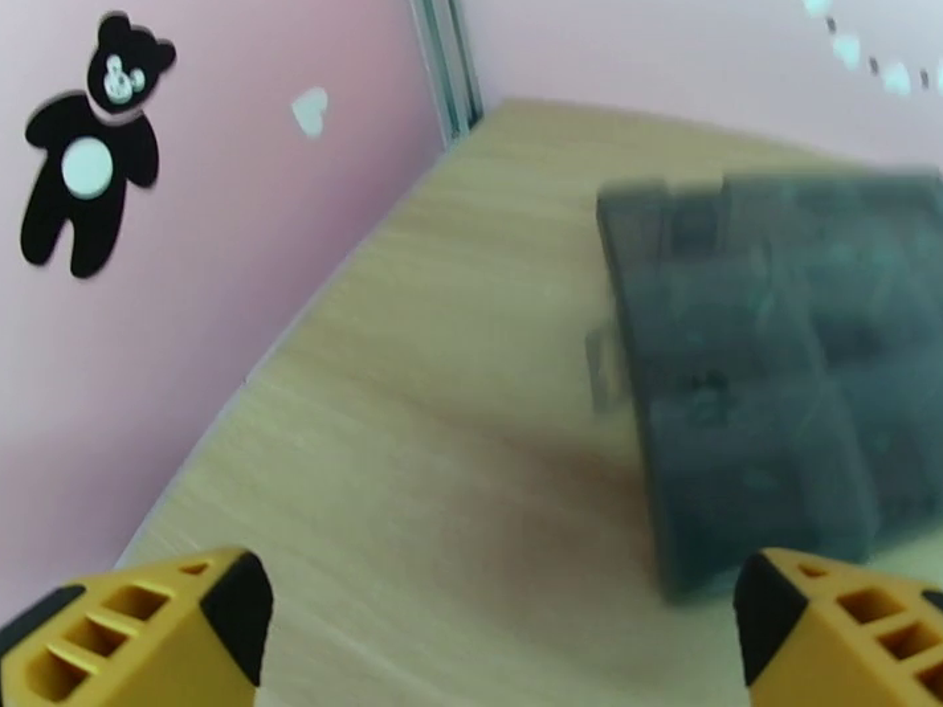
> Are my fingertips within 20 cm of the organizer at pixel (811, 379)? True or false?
true
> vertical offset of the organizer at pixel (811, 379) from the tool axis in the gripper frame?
2.1 cm down
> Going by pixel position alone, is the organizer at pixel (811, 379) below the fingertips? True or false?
false
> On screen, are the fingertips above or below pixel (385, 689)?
above
